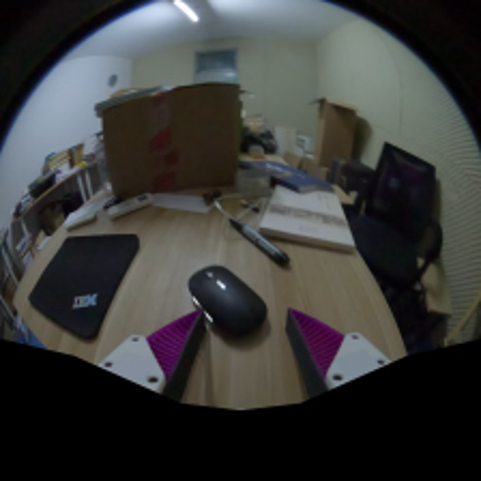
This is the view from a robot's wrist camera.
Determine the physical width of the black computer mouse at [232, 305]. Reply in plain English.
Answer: Measured across, the black computer mouse at [232, 305] comes to 4.5 cm.
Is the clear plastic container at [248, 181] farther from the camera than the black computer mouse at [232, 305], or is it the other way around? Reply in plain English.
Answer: Depth comparison of the clear plastic container at [248, 181] and the black computer mouse at [232, 305]: the farther is the clear plastic container.
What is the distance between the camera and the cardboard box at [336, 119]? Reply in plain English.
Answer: The camera sees the cardboard box at [336, 119] at a depth of 143.3 cm.
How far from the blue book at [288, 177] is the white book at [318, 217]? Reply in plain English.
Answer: The white book at [318, 217] and the blue book at [288, 177] are 22.0 cm apart.
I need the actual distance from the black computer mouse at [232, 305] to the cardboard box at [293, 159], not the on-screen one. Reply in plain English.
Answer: Straight-line distance, the black computer mouse at [232, 305] to the cardboard box at [293, 159]: 280.0 cm.
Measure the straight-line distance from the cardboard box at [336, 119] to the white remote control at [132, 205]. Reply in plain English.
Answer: From the cardboard box at [336, 119] to the white remote control at [132, 205] it is 198.4 cm.
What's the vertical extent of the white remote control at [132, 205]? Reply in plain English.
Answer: As it sits, the white remote control at [132, 205] is 1.7 cm tall.
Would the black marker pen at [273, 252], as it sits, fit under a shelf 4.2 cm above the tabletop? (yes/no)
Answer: Yes.
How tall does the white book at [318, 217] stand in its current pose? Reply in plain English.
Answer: The white book at [318, 217] stands 2.0 cm high.
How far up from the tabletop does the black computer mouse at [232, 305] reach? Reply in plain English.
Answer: The black computer mouse at [232, 305] stands 3.2 cm high.
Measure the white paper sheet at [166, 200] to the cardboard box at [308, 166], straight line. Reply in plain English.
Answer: The 3D distance between the white paper sheet at [166, 200] and the cardboard box at [308, 166] comes to 215.3 cm.
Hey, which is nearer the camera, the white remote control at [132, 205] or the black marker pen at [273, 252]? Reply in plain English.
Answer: Of the white remote control at [132, 205] and the black marker pen at [273, 252], the camera is closer to the black marker pen.
